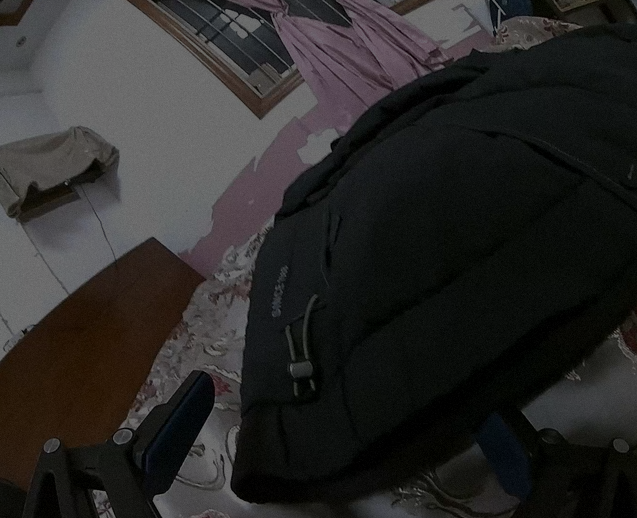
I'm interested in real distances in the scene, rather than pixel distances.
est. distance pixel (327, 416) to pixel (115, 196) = 1.90 m
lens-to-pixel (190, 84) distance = 1.23 m
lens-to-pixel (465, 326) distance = 0.08 m
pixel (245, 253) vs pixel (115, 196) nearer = pixel (245, 253)
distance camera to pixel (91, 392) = 0.66 m
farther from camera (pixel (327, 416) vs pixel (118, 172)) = pixel (118, 172)
